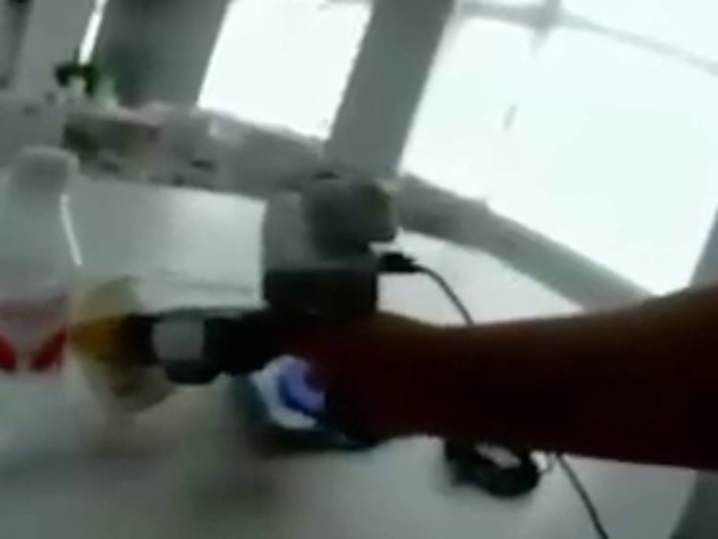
- What's the range from the camera to the surface at (626, 47)? No need to be exact. Reply in plain English.
- Relative to the camera, the surface at (626, 47) sits at a depth of 234 centimetres.
- The surface at (144, 429) vs the surface at (575, 224): is the first one farther from the camera? Yes or no?
- No
- Report the depth value at the surface at (544, 509). No need to be exact. Reply in plain English.
- From where the picture was taken, the surface at (544, 509) is about 44 centimetres away.
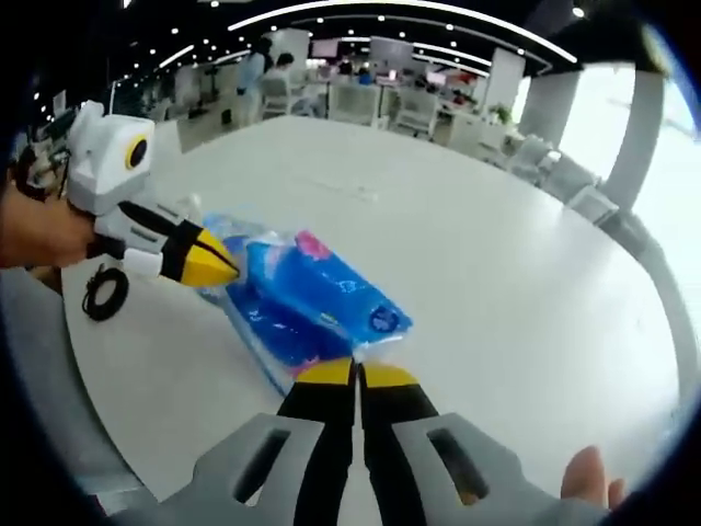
- What's the range from the camera to the surface at (517, 117)? No need to be exact. Reply in plain English.
- Relative to the camera, the surface at (517, 117) sits at a depth of 348 centimetres.
- The surface at (214, 144) vs the surface at (307, 192): is the first one farther from the camera? Yes or no?
- Yes
- Report the depth value at the surface at (362, 254). No need to be exact. Reply in plain English.
- From where the picture was taken, the surface at (362, 254) is about 33 centimetres away.
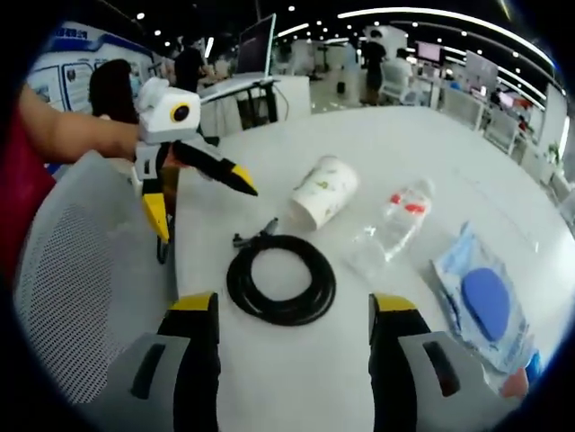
- What's the range from the camera to the surface at (348, 268)? No need to be exact. Reply in plain English.
- Relative to the camera, the surface at (348, 268) sits at a depth of 20 centimetres.
- The surface at (240, 52) vs the surface at (392, 236): is the first one farther from the camera? Yes or no?
- Yes
- Report the depth value at the surface at (329, 195). No need to be exact. Reply in plain English.
- From where the picture was taken, the surface at (329, 195) is about 21 centimetres away.
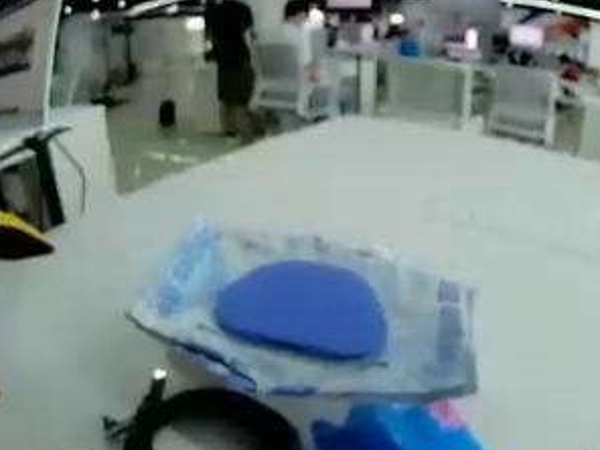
- What's the range from the camera to the surface at (41, 448)? No need to be exact. Reply in plain English.
- Relative to the camera, the surface at (41, 448) sits at a depth of 23 centimetres.
- The surface at (457, 351) vs the surface at (578, 98): is the first one farther from the camera? Yes or no?
- No
- Report the depth value at the surface at (102, 193). No need to be exact. Reply in plain English.
- From where the picture was taken, the surface at (102, 193) is about 203 centimetres away.
